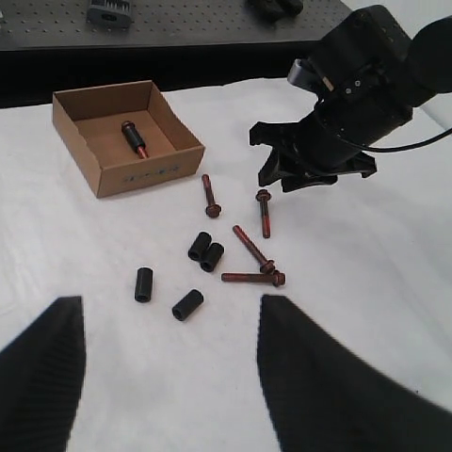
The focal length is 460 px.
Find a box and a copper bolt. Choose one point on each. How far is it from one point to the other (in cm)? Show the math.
Box: at (88, 115), depth ≈ 67.1 cm
Copper bolt: at (266, 266), depth ≈ 55.3 cm
Gap in the image plane ≈ 30.7 cm
Depth gap = 67.1 - 55.3 = 11.8 cm
Total distance = √(gap in the image plane² + depth gap²) = √(30.7² + 11.8²) = 32.9 cm
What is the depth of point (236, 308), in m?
0.525
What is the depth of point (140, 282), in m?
0.499
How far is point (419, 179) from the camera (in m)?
0.765
